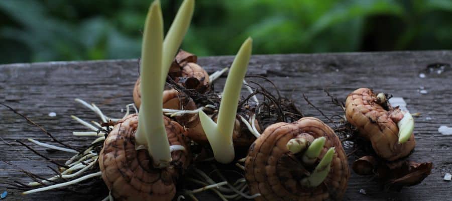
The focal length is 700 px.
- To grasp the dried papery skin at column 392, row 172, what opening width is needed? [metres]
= 0.014
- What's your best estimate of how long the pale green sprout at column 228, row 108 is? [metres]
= 0.060
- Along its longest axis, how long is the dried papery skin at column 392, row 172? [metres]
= 0.040
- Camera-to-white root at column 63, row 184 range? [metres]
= 0.347
